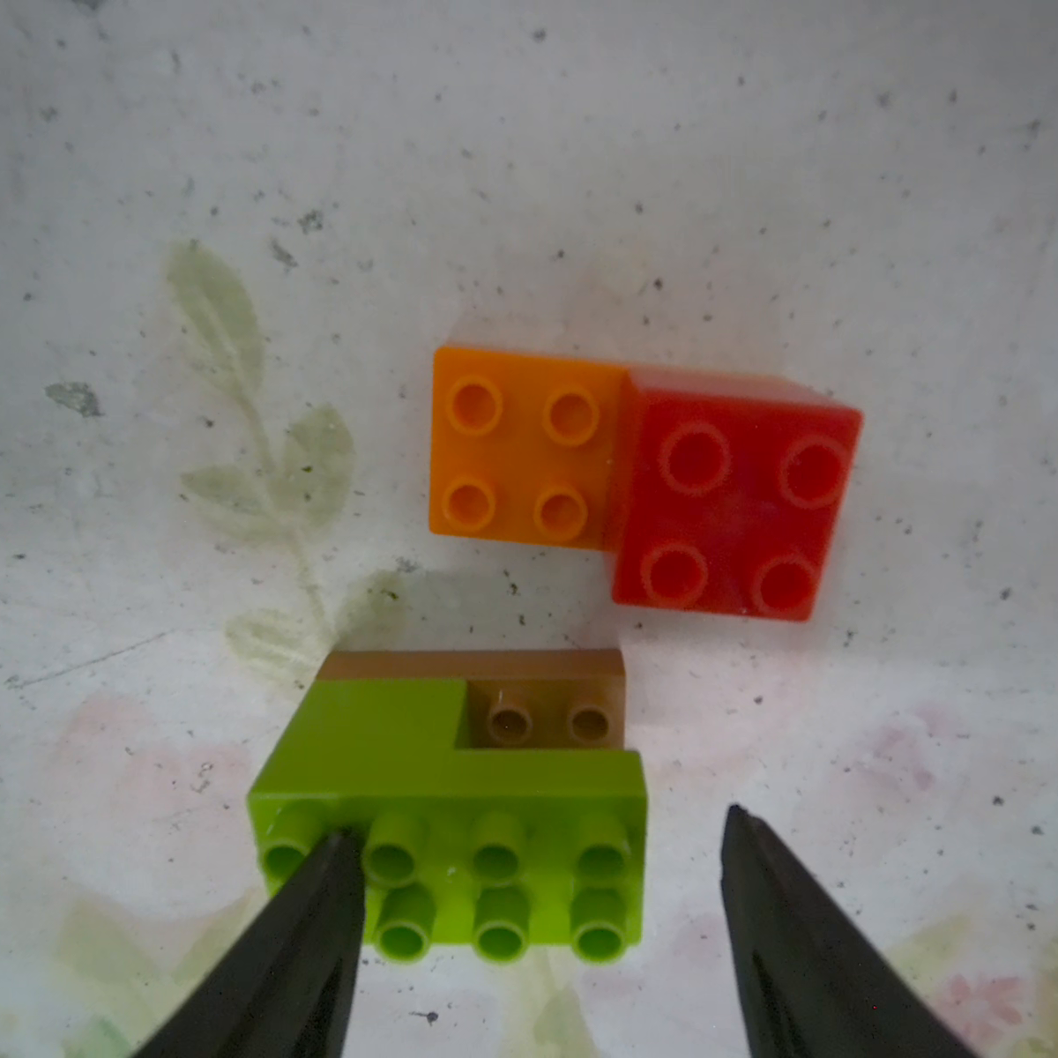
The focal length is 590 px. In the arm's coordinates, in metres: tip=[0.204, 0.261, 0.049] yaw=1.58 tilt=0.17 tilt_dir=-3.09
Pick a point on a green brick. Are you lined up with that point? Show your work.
Green brick: pixel (451, 823)
Spot straight below the gripper: (543, 855)
Offset right in the image ≈ -0.015 m
Offset up in the image ≈ 0.007 m
Image right, in the arm's axes = (cos(yaw), sin(yaw)) = (cos(1.58), sin(1.58)) = (-0.009, 1.000)
Image up, in the arm's axes = (-sin(yaw), cos(yaw)) = (-1.000, -0.009)
Move = offset right × image right + offset up × image up = -0.015 × (-0.009, 1.000) + 0.007 × (-1.000, -0.009) = (-0.007, -0.015) m
New position = tip + move = (0.204, 0.261) + (-0.007, -0.015) = (0.197, 0.246) m
Distance to move = √((-0.007)² + (-0.015)²) = 0.017 m
Lined up (within 0.02 m)? 0.017 < 0.02, so yes
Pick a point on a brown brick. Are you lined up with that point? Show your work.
Brown brick: pixel (548, 719)
Spot straight below the gripper: (543, 855)
Offset right in the image ≈ 0.000 m
Offset up in the image ≈ 0.006 m
Image right, in the arm's axes = (cos(yaw), sin(yaw)) = (cos(1.58), sin(1.58)) = (-0.009, 1.000)
Image up, in the arm's axes = (-sin(yaw), cos(yaw)) = (-1.000, -0.009)
Move = offset right × image right + offset up × image up = 0.000 × (-0.009, 1.000) + 0.006 × (-1.000, -0.009) = (-0.006, 0.000) m
New position = tip + move = (0.204, 0.261) + (-0.006, 0.000) = (0.198, 0.261) m
Distance to move = √((-0.006)² + 0.000²) = 0.006 m
Lined up (within 0.02 m)? 0.006 < 0.02, so yes
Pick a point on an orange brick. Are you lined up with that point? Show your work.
Orange brick: pixel (522, 448)
Spot straight below the gripper: (543, 855)
Offset right in the image ≈ -0.004 m
Offset up in the image ≈ 0.057 m
Image right, in the arm's axes = (cos(yaw), sin(yaw)) = (cos(1.58), sin(1.58)) = (-0.009, 1.000)
Image up, in the arm's axes = (-sin(yaw), cos(yaw)) = (-1.000, -0.009)
Move = offset right × image right + offset up × image up = -0.004 × (-0.009, 1.000) + 0.057 × (-1.000, -0.009) = (-0.057, -0.005) m
New position = tip + move = (0.204, 0.261) + (-0.057, -0.005) = (0.147, 0.256) m
Distance to move = √((-0.057)² + (-0.005)²) = 0.057 m
Lined up (within 0.02 m)? 0.057 ≥ 0.02, so no
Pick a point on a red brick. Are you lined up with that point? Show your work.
Red brick: pixel (736, 495)
Spot straight below the gripper: (543, 855)
Offset right in the image ≈ 0.027 m
Offset up in the image ≈ 0.055 m
Image right, in the arm's axes = (cos(yaw), sin(yaw)) = (cos(1.58), sin(1.58)) = (-0.009, 1.000)
Image up, in the arm's axes = (-sin(yaw), cos(yaw)) = (-1.000, -0.009)
Move = offset right × image right + offset up × image up = 0.027 × (-0.009, 1.000) + 0.055 × (-1.000, -0.009) = (-0.055, 0.027) m
New position = tip + move = (0.204, 0.261) + (-0.055, 0.027) = (0.149, 0.288) m
Distance to move = √((-0.055)² + 0.027²) = 0.061 m
Lined up (within 0.02 m)? 0.061 ≥ 0.02, so no
